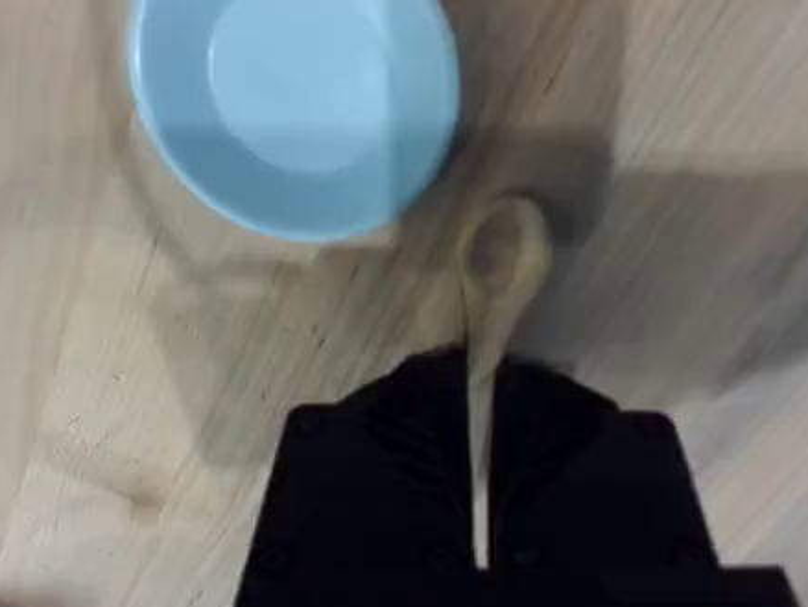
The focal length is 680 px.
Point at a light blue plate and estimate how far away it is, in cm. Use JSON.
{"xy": [296, 102], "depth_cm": 17.2}
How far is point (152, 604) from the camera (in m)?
0.254
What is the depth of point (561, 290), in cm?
19.7
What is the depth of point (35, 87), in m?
0.175
